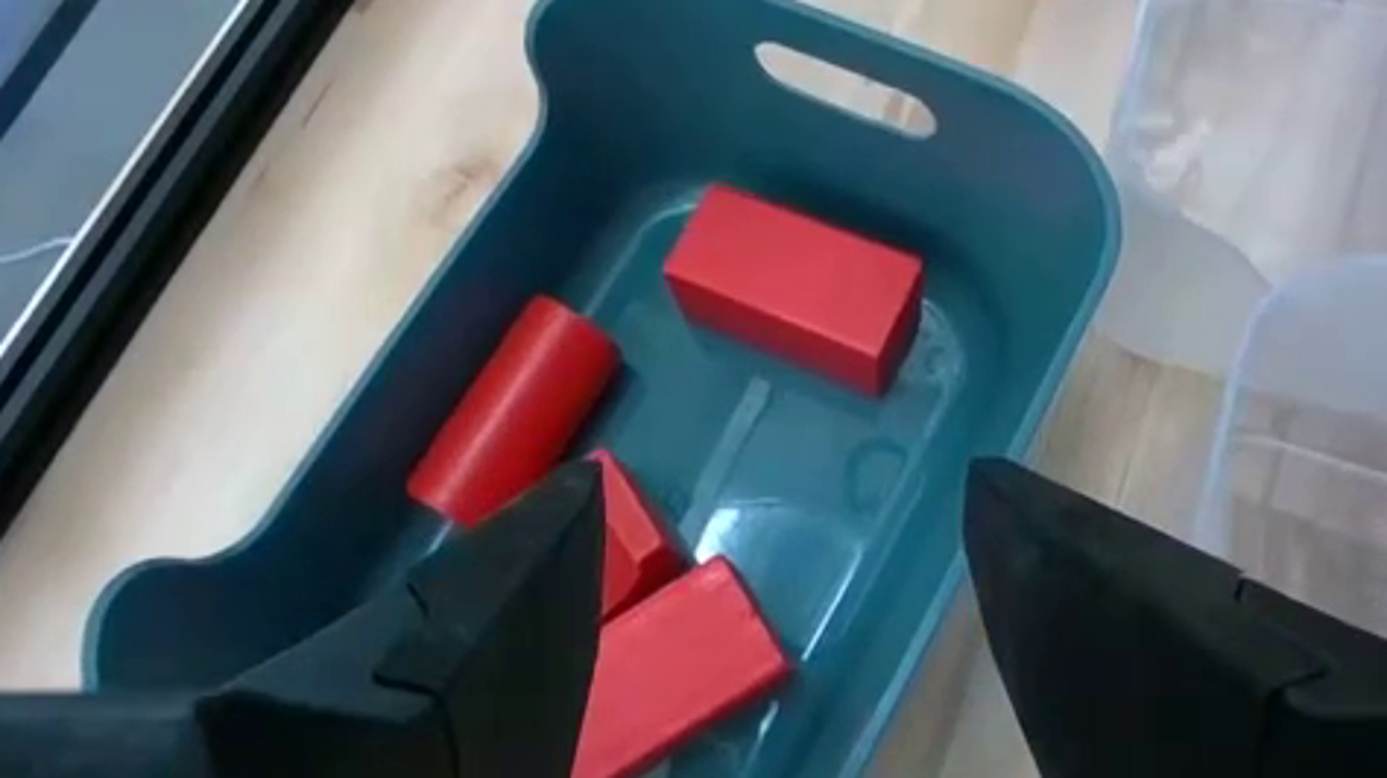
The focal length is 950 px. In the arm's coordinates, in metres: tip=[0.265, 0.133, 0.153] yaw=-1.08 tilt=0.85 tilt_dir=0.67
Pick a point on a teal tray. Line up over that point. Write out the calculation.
Teal tray: pixel (1037, 130)
Spot straight below the gripper: (852, 674)
Offset right in the picture: about 0.050 m
Offset up in the picture: about 0.095 m
Picture right, in the arm's axes = (cos(yaw), sin(yaw)) = (cos(-1.08), sin(-1.08)) = (0.471, -0.882)
Picture up, in the arm's axes = (-sin(yaw), cos(yaw)) = (0.882, 0.471)
Move = offset right * picture right + offset up * picture up = 0.050 * (0.471, -0.882) + 0.095 * (0.882, 0.471) = (0.107, 0.001) m
Goal = tip + move = (0.265, 0.133) + (0.107, 0.001) = (0.372, 0.134) m
Length of the move = sqrt(0.107^2 + 0.001^2) = 0.107 m
Already lined up (within 0.02 m)? 0.107 >= 0.02, so no
